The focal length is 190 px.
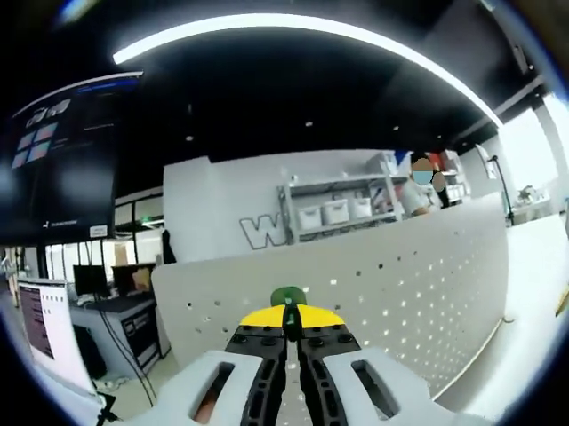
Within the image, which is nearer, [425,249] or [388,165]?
[425,249]

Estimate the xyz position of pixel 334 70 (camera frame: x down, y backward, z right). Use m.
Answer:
(-1.614, -1.560, 0.514)

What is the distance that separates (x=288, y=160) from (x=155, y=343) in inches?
122.76

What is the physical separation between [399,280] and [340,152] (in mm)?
3192

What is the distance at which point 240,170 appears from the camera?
271.6cm

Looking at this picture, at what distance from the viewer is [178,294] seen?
13.7 cm

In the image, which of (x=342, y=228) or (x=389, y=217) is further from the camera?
(x=389, y=217)

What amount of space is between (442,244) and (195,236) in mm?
2615

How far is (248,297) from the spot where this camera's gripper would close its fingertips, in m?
0.040

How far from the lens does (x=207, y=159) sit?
8.539ft

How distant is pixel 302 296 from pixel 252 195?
8.581 feet

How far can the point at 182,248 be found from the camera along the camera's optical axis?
2.265 meters

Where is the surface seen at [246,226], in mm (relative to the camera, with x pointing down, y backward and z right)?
(126, -2574, -568)

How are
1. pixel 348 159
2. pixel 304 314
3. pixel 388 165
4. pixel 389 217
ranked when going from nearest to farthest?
pixel 304 314 → pixel 389 217 → pixel 388 165 → pixel 348 159

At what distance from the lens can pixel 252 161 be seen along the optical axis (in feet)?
9.105

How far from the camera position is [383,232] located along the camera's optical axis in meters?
0.171

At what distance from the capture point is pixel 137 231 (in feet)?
9.293

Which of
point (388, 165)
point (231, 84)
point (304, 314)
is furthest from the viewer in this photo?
point (388, 165)

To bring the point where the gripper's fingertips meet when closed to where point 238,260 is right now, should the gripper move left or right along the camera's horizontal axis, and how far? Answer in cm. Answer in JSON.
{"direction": "left", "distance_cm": 3.8}

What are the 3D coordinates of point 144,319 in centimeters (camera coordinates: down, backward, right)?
(105.3, -130.5, -147.3)

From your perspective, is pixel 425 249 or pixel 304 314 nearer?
pixel 304 314

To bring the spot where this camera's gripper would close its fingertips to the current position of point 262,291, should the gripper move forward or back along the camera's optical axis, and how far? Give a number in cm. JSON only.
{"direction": "forward", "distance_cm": 2.3}

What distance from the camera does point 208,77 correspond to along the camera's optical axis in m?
1.381

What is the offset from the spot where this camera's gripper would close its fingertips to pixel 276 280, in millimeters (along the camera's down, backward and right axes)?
(2, -26, -7)

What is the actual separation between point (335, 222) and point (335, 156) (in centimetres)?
138.5

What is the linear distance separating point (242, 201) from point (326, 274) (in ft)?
8.455

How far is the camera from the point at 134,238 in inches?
108.78
